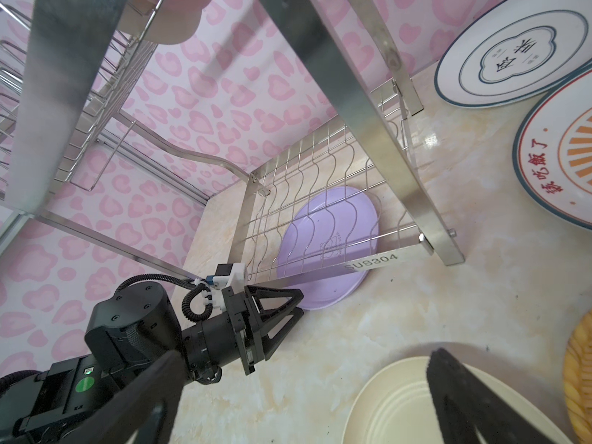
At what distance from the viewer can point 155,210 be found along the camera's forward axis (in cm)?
87.0

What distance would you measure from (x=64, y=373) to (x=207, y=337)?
0.142 metres

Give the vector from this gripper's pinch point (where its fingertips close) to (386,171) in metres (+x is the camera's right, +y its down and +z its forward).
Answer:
(0.062, -0.084, 0.080)

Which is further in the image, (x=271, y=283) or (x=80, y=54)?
(x=271, y=283)

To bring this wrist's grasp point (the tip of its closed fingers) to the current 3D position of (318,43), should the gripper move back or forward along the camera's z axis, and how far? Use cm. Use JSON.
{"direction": "forward", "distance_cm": 2.5}

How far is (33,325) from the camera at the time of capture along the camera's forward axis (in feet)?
2.009

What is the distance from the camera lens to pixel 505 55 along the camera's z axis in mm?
342

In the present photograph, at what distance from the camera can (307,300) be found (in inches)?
15.12

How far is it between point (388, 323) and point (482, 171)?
0.210m

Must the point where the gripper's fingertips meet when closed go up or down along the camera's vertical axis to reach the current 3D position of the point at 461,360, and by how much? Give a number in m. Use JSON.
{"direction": "down", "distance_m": 0.075}

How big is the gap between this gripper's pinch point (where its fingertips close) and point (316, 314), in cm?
29.2

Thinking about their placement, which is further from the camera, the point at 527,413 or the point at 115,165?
the point at 115,165

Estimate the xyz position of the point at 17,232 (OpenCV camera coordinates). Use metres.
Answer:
(-0.654, 0.024, 0.601)

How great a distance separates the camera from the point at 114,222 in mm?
777

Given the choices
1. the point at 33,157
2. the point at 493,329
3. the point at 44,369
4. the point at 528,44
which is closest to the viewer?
the point at 33,157

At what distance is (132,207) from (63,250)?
0.668 feet

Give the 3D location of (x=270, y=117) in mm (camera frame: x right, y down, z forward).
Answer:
(-65, -255, 648)

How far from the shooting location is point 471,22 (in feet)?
1.365

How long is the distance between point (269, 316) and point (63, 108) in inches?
9.99

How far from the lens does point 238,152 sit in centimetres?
76.8

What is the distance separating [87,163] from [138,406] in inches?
36.15

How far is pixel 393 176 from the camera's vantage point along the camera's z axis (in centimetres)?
17.7

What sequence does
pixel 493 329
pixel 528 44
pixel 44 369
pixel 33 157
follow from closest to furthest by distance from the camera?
pixel 33 157
pixel 493 329
pixel 528 44
pixel 44 369

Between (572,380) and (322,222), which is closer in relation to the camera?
(572,380)

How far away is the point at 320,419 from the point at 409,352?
0.444 ft

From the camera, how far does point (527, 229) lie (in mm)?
244

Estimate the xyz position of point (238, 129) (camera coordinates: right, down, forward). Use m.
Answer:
(-0.160, -0.242, 0.699)
